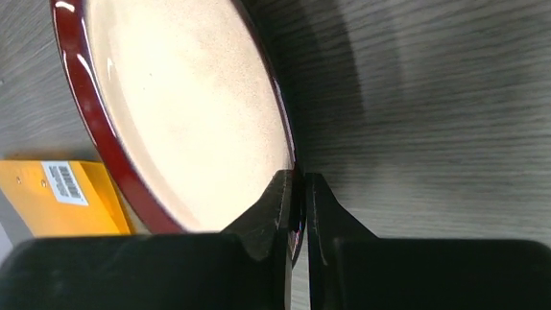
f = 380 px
Q1. From the camera's perspective, should a hand pushing the yellow folder sideways toward the gripper start on its left or right side?
1: right
2: left
A1. 2

Q2. Which side of the image, left or right, is farther from the yellow folder?
1: right
2: left
A2. 1

